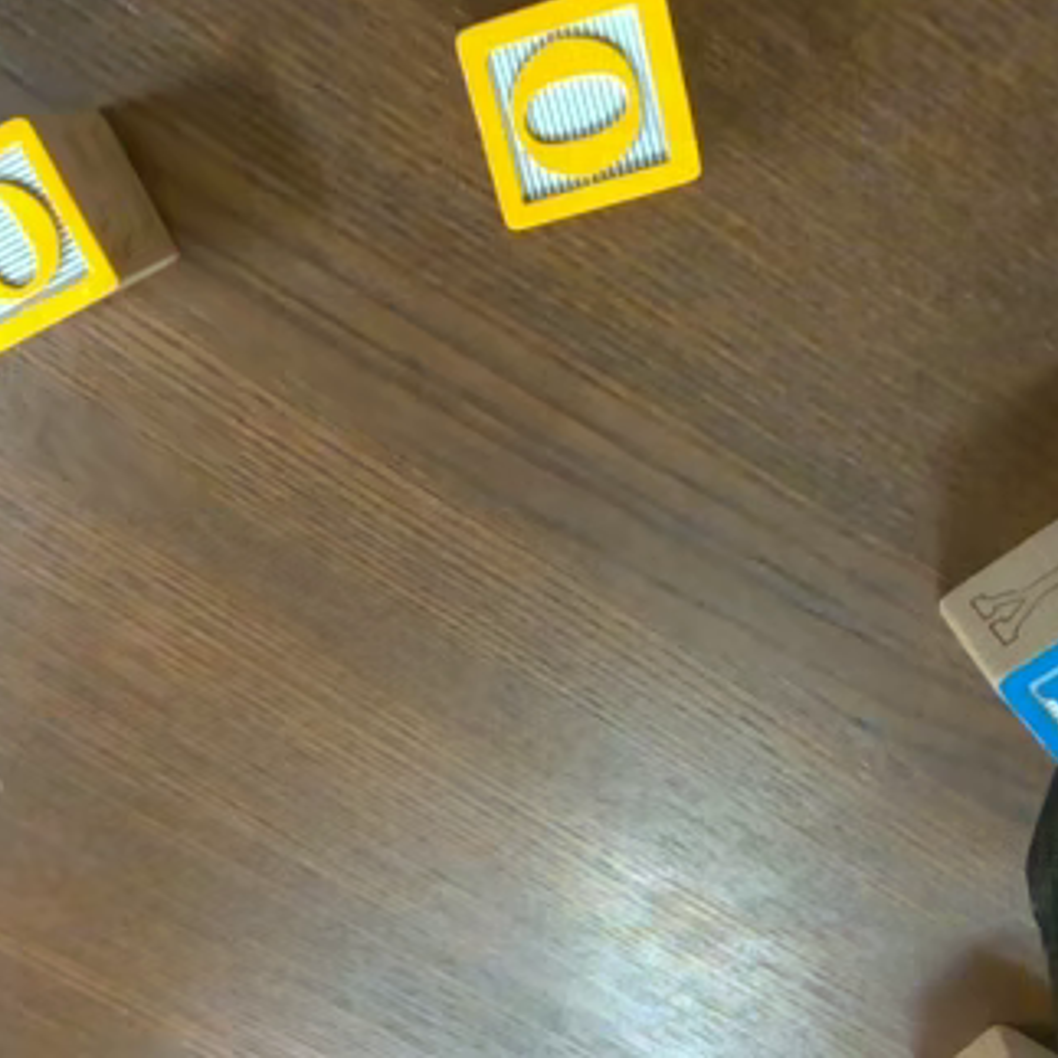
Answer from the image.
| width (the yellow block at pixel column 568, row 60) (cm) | 3.0 |
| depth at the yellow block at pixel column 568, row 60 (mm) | 153 |
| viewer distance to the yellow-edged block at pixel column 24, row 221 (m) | 0.168 |
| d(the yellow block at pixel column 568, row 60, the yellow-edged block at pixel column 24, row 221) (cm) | 8.8 |
